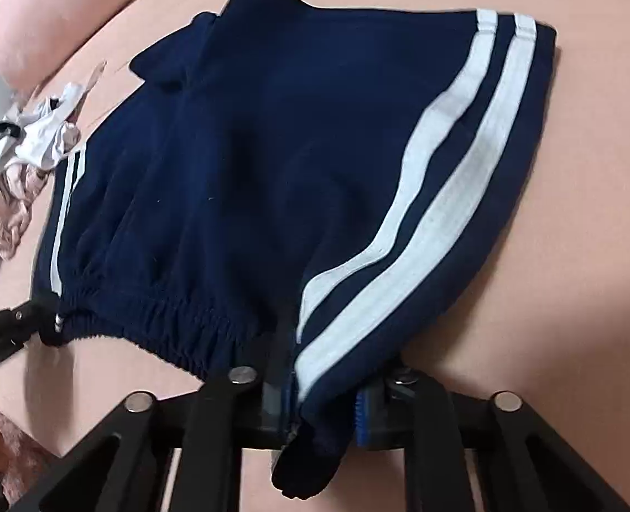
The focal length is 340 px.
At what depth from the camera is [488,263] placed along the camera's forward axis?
0.335 ft

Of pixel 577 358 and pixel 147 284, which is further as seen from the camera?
pixel 147 284

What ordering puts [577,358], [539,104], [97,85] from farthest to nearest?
[97,85], [539,104], [577,358]

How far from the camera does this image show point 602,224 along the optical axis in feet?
0.28

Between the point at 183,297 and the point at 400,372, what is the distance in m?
0.10

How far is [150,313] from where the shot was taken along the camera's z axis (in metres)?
0.15

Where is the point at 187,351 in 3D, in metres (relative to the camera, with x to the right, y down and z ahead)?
(-0.055, 0.042, 0.137)

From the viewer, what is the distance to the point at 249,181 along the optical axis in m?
0.15

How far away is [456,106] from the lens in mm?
115

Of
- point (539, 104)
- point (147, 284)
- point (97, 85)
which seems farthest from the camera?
point (97, 85)

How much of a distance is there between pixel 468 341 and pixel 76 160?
336 mm

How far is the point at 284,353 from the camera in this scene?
88 mm

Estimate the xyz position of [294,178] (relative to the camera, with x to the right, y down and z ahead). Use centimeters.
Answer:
(-0.9, -3.2, 13.8)

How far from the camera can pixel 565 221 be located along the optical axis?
0.303ft

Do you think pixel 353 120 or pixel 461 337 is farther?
pixel 353 120

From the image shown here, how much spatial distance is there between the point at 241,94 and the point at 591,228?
0.17m

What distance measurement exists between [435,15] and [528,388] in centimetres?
17.5

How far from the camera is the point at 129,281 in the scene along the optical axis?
165 mm

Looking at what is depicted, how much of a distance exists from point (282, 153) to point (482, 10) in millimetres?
129

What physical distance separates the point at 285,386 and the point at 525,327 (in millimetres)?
74

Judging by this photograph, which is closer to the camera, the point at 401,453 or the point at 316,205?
the point at 401,453

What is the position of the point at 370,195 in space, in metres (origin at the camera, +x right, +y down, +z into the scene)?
(0.021, -0.022, 0.122)

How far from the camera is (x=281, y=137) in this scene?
0.484 ft
